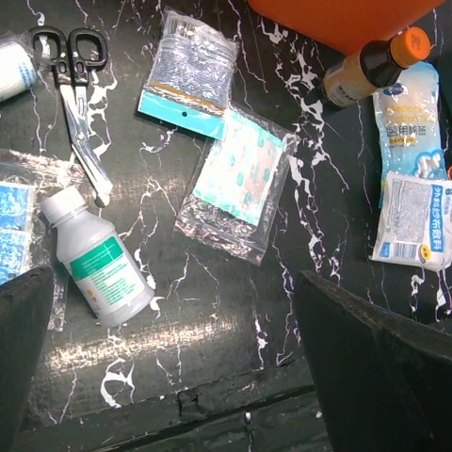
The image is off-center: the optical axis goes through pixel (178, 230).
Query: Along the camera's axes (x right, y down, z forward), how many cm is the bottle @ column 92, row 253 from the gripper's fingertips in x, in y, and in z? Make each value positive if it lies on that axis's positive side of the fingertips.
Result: (-5.5, -0.2, 12.5)
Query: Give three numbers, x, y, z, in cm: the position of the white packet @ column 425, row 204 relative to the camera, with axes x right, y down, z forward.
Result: (25.5, -2.6, 41.7)
